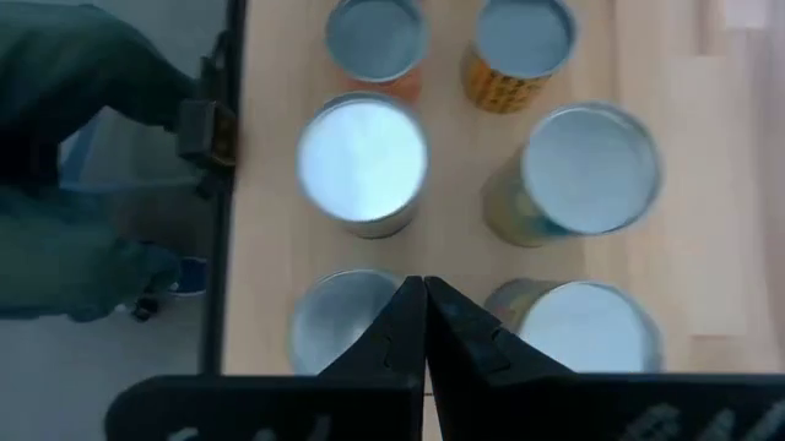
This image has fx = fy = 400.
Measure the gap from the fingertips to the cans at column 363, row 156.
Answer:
Approx. 4.3 in.
